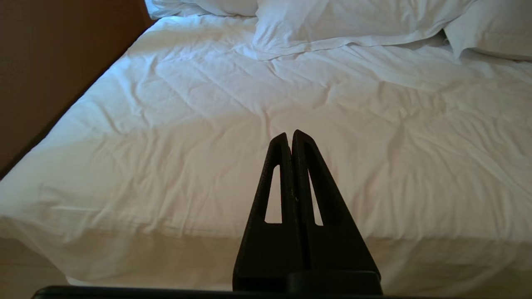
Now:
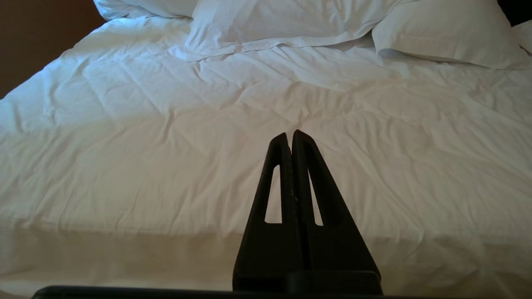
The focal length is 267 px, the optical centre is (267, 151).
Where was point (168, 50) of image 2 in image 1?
[234, 49]
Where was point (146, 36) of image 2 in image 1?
[207, 34]
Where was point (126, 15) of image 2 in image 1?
[177, 14]
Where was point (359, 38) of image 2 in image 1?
[430, 37]
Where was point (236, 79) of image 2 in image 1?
[317, 78]
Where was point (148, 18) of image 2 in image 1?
[200, 16]
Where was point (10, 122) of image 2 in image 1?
[102, 123]
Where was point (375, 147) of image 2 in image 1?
[491, 148]
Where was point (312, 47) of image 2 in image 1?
[383, 46]
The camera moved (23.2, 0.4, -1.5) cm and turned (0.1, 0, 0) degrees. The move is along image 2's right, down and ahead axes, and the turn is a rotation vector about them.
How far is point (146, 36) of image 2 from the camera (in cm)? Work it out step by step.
In image 1: (207, 34)
Lens distortion: small
With the camera's turn undone = (207, 34) rotated by (-0.1, 0, 0) degrees = (207, 35)
Disparity in x = 207 - 146 = 61 px
Pixels from centre = 207 - 267 = -60 px
Depth = (focal length * move right - pixels from centre * move ahead) / disparity = (267 * 23.2 - (-60) * (-1.5)) / 61 = (6194.4 - 90) / 61 = 6104.4 / 61 = 100.1 cm
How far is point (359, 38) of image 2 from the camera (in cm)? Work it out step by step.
In image 1: (430, 37)
Lens distortion: small
With the camera's turn undone = (430, 37) rotated by (-0.1, 0, 0) degrees = (430, 38)
Disparity in x = 430 - 359 = 71 px
Pixels from centre = 430 - 267 = 163 px
Depth = (focal length * move right - pixels from centre * move ahead) / disparity = (267 * 23.2 - 163 * (-1.5)) / 71 = (6194.4 - (-244.5)) / 71 = 6438.9 / 71 = 90.7 cm
